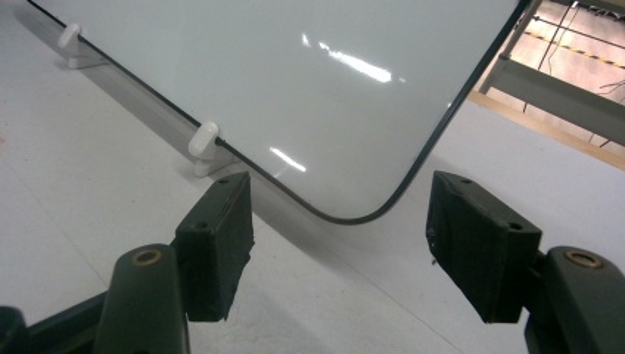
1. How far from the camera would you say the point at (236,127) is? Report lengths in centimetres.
19 centimetres
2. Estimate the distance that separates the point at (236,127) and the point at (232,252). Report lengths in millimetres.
121 millimetres
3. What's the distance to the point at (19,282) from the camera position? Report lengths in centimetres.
14 centimetres
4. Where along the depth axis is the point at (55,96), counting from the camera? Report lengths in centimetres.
24 centimetres
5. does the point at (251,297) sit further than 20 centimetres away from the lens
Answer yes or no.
no
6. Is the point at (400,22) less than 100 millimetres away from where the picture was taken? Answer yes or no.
no
